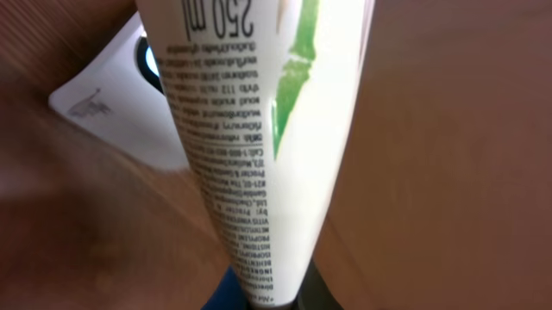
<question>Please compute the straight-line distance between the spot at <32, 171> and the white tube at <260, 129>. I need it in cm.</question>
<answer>~16.4 cm</answer>
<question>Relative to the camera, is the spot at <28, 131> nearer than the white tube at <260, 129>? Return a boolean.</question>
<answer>false</answer>
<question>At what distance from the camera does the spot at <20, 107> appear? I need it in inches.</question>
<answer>~5.8 in</answer>
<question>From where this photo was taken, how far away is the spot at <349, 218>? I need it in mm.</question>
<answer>~475 mm</answer>
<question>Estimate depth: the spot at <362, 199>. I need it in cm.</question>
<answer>~42.5 cm</answer>
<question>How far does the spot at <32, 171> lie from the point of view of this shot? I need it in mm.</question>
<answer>~151 mm</answer>
